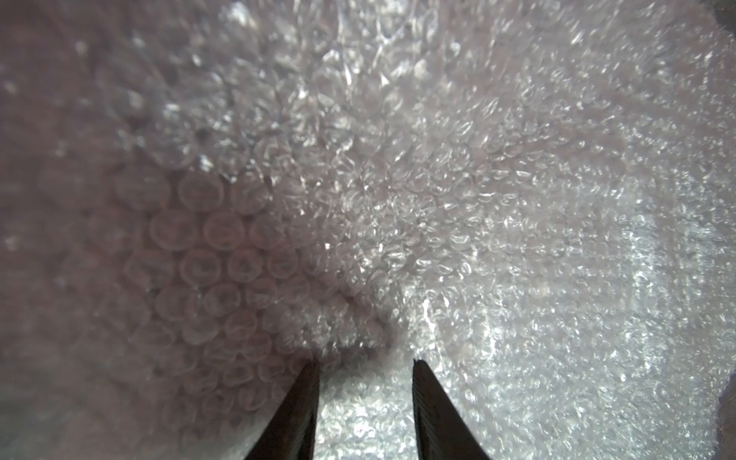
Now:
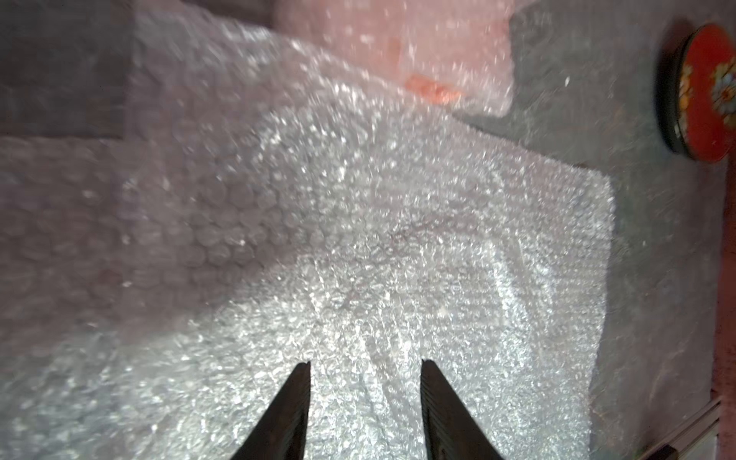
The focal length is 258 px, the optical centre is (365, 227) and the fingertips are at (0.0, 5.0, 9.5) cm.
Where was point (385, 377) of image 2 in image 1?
[463, 378]
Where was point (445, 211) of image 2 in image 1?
[576, 121]
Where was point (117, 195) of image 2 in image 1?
out of view
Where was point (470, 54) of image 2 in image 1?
out of view
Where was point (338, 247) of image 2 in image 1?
[403, 166]
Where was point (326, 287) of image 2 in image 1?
[380, 234]
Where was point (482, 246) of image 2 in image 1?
[623, 187]
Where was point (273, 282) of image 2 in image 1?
[294, 219]
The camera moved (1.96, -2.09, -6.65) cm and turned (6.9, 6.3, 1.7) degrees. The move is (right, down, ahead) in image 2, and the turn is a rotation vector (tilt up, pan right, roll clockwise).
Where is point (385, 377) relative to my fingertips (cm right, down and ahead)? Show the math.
Same point in image 1: (463, 378)
Lens distortion: small
Corrected for the turn = (463, 378) rotated by (-6.9, -6.3, -1.7) degrees = (443, 413)
Parallax in x = 443 - 385 = 58 px
Pixels from centre = 443 - 365 = 78 px
Depth = (focal length · move right - pixels from centre · move ahead) / parallax = (258 · 1.96 - 78 · (-6.65)) / 58 = (505.68 - (-518.7)) / 58 = 1024.38 / 58 = 17.7 cm
Right of the camera ≈ 1.4 cm
Down from the camera ≈ 9.7 cm
Offset = (right, down, depth) - fingertips = (1.4, 9.7, 17.7) - (0.0, 5.0, 9.5) = (1.4, 4.7, 8.2) cm
Would closing now pinch that exact spot? no
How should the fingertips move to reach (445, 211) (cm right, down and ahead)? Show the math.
Same point in image 1: (576, 121)
Lens distortion: small
Corrected for the turn = (576, 121) rotated by (-6.9, -6.3, -1.7) degrees = (523, 157)
Parallax in x = 523 - 445 = 78 px
Pixels from centre = 523 - 365 = 158 px
Depth = (focal length · move right - pixels from centre · move ahead) / parallax = (258 · 1.96 - 158 · (-6.65)) / 78 = (505.68 - (-1050.7)) / 78 = 1556.38 / 78 = 20.0 cm
Right of the camera = (x - centre x) · depth / focal length = (445 - 365) · 20.0 / 258 = 6.2 cm
Down from the camera = (y - centre y) · depth / focal length = (211 - 227) · 20.0 / 258 = -1.2 cm
Offset = (right, down, depth) - fingertips = (6.2, -1.2, 20.0) - (0.0, 5.0, 9.5) = (6.2, -6.2, 10.5) cm
Would closing now pinch that exact spot? no
